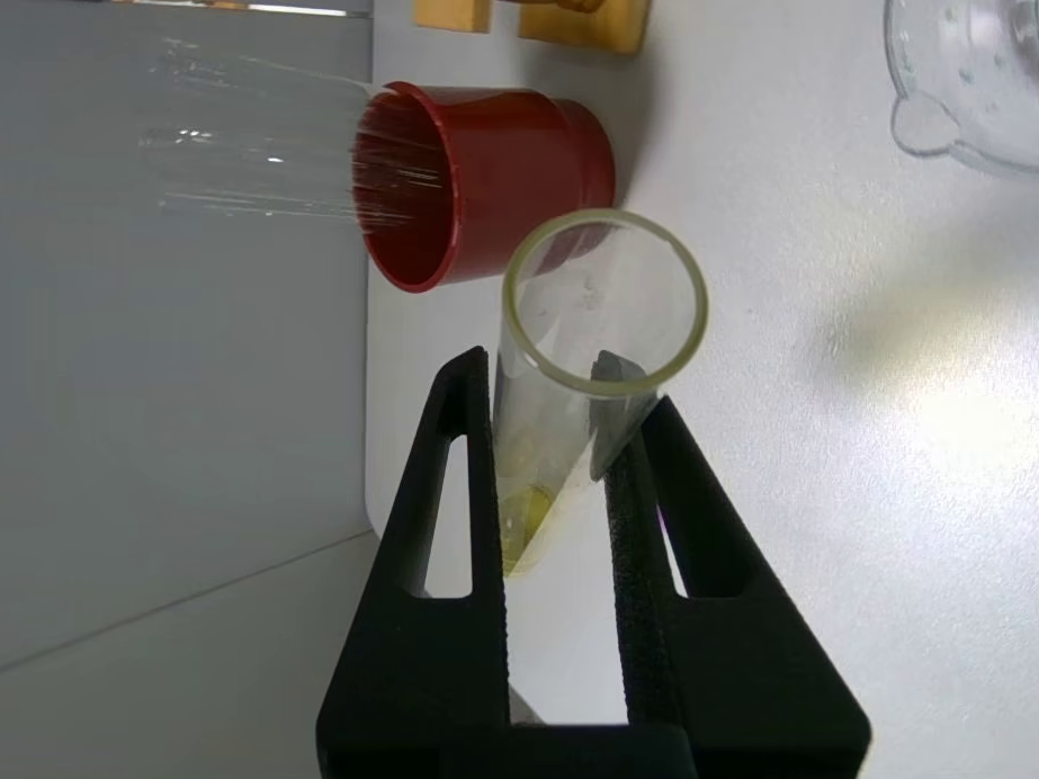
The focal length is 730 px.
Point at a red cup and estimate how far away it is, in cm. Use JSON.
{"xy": [521, 155], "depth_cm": 28.1}
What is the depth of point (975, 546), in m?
0.232
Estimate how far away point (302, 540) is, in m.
0.607
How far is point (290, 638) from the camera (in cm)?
65.2
